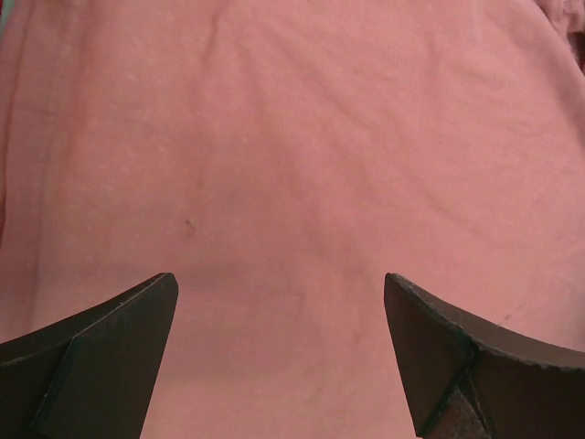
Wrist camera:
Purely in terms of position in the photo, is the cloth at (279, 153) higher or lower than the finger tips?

higher

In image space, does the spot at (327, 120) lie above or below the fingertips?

above

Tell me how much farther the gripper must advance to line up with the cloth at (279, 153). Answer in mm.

116mm

